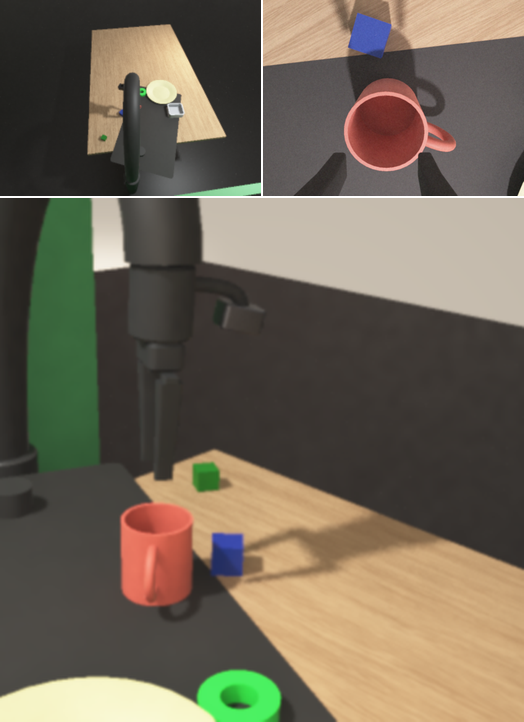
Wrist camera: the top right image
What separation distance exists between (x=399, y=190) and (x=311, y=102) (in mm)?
153

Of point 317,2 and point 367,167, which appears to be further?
point 367,167

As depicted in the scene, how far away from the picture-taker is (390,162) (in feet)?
0.699

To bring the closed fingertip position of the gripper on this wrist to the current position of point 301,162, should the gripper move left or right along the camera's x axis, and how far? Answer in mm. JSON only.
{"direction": "left", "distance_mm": 106}

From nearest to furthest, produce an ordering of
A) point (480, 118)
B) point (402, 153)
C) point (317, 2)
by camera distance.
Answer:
point (402, 153)
point (317, 2)
point (480, 118)

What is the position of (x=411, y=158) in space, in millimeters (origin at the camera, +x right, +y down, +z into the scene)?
(16, 52, 203)

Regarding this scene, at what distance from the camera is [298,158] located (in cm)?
28.7

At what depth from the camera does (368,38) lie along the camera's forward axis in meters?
0.224

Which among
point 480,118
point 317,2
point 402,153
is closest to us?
point 402,153

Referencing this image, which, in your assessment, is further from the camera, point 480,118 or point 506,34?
point 480,118

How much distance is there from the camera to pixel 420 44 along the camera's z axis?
0.846 feet

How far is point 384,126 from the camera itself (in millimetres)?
274

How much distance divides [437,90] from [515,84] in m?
0.089

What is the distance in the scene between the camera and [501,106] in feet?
0.897

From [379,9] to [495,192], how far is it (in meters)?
0.262

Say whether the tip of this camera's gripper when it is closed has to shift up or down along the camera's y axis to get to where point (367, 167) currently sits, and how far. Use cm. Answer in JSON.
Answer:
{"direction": "down", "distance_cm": 4.5}

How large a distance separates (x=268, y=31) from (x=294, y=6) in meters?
0.040

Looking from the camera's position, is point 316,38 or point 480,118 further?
point 480,118

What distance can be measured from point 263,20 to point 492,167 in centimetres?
31.3

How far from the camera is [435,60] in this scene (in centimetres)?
26.2

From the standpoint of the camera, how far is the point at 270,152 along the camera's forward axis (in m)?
0.285

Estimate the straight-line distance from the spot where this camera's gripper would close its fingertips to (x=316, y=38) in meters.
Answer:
0.172

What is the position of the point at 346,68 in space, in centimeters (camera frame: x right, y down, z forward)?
(-5.3, -3.4, 26.3)

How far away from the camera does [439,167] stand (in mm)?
290

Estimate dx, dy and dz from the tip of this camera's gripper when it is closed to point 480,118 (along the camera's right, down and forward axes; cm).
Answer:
(11.0, -1.8, 13.1)

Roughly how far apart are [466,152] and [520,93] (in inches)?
3.61

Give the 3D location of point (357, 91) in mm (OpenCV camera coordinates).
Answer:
(-42, -7, 269)
